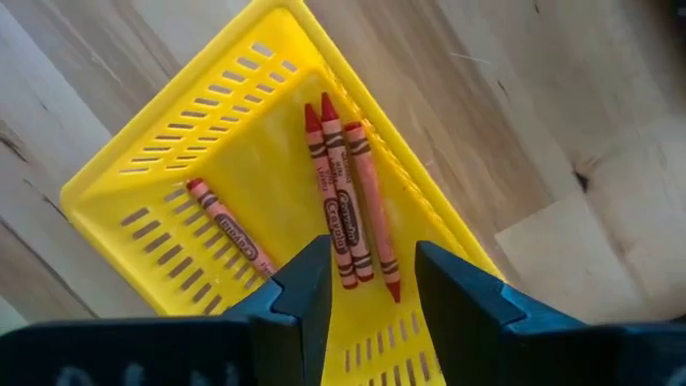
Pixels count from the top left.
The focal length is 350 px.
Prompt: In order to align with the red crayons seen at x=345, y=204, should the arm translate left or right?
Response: left

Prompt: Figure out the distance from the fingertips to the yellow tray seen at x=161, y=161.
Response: 10.0 centimeters

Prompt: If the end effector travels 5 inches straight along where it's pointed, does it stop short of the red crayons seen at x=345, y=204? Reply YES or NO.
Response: NO

